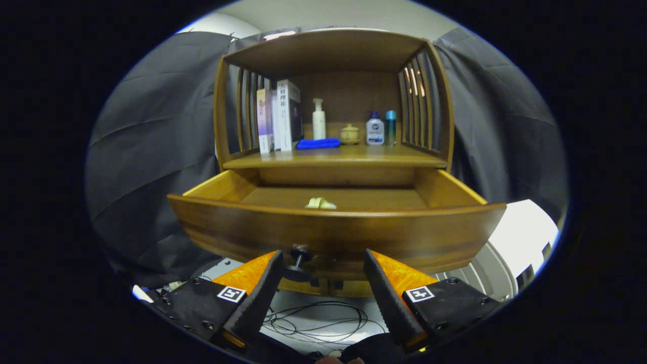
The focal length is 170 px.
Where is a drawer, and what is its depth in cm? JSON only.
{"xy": [410, 214], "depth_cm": 12.9}
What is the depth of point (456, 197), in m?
0.212
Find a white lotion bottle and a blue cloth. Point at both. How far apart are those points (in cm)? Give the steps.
White lotion bottle: pixel (317, 114), depth ≈ 50.8 cm
Blue cloth: pixel (322, 143), depth ≈ 49.3 cm
Difference across the image ≈ 12.9 cm
Depth difference = 50.8 - 49.3 = 1.5 cm
Total distance = √(difference across the image² + depth difference²) = √(12.9² + 1.5²) = 13.0 cm
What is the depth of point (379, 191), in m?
0.413
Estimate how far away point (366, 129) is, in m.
0.526
